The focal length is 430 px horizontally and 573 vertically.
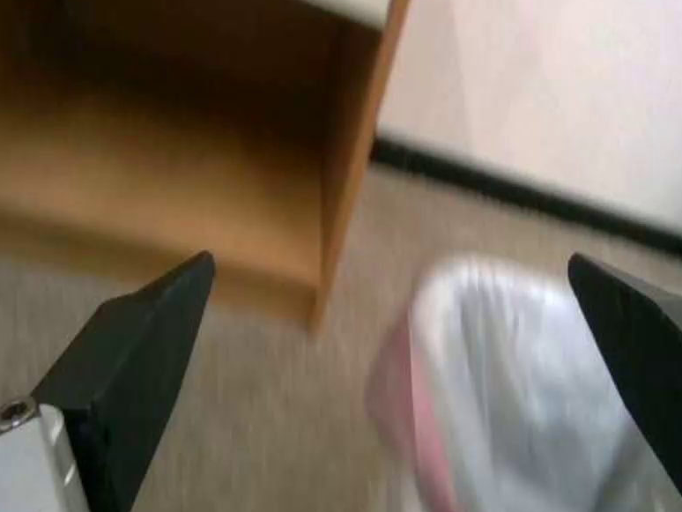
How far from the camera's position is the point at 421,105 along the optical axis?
707 mm

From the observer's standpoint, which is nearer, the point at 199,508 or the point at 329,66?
the point at 199,508

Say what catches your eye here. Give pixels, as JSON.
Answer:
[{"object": "bag", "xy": [500, 397]}]

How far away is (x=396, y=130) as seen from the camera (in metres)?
0.73

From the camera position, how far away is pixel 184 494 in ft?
1.21

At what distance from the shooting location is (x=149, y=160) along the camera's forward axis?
0.49 meters

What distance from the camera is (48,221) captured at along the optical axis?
40.6cm

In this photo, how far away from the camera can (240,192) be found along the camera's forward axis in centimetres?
50.6

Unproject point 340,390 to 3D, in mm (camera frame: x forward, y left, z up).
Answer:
(476, 1, -112)

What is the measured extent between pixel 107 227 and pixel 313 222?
21.4 cm

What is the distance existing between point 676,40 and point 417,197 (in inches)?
17.61

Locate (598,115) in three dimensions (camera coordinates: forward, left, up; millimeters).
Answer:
(729, -444, 181)

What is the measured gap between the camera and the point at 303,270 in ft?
1.51

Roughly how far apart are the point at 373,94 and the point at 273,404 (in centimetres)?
24.8

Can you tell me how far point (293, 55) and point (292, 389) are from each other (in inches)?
14.32

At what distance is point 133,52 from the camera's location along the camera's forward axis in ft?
2.00

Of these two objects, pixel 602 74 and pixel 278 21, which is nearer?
pixel 278 21

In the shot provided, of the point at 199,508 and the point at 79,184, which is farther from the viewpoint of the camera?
the point at 79,184
